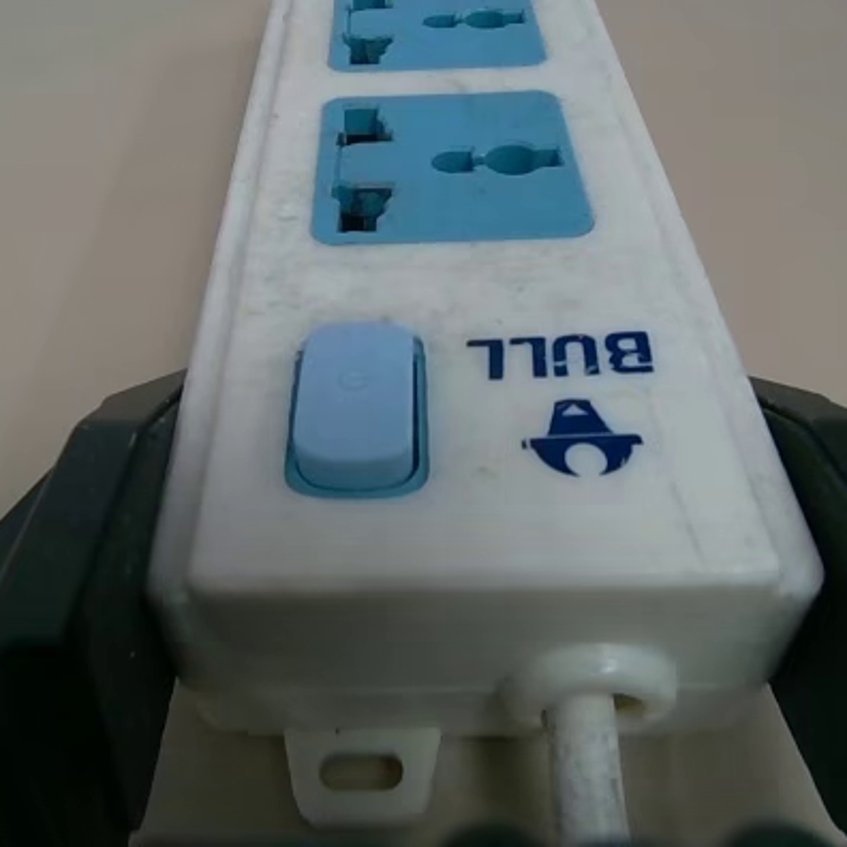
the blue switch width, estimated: 1.1 centimeters
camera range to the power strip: 7.0 centimeters
